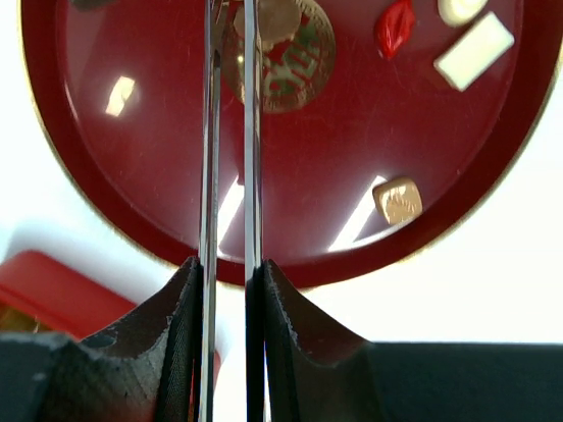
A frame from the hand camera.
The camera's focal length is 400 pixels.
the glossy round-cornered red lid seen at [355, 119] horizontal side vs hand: Right.
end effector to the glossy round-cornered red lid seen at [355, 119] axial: 12.3 centimeters.
